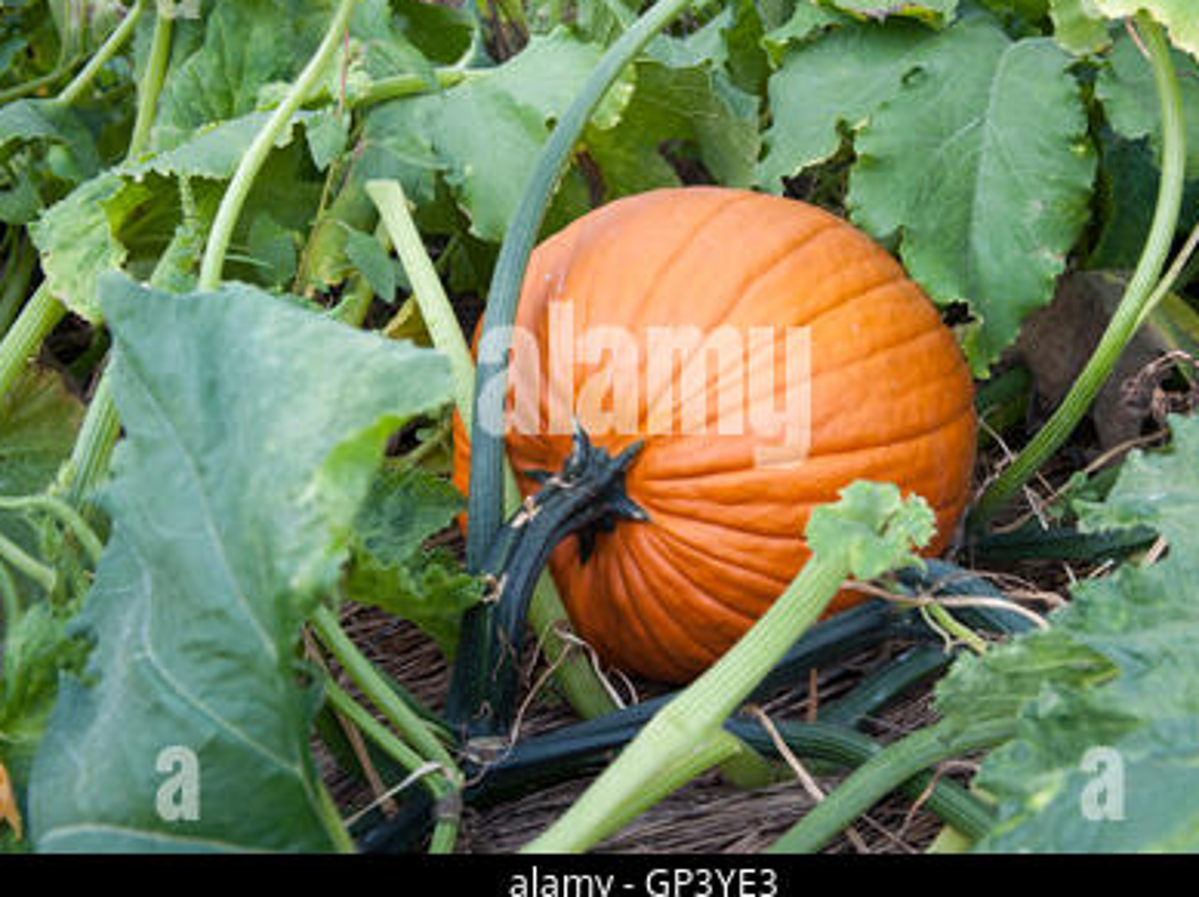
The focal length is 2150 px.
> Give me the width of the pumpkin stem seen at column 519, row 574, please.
0.03 metres.
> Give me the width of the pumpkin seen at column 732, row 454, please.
0.31 metres.
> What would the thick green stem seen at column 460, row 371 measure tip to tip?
0.35 metres.
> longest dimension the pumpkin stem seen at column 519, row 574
0.18 metres.
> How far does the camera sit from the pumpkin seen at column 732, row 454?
1.29 metres.
